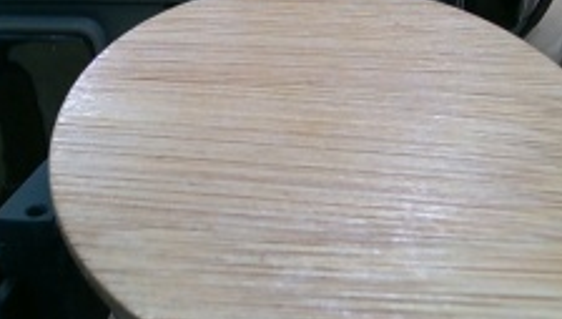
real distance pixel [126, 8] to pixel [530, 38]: 30.5 centimetres
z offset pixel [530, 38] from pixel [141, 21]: 21.9 centimetres
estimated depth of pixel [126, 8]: 13.7 centimetres
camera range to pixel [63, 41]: 13.8 centimetres
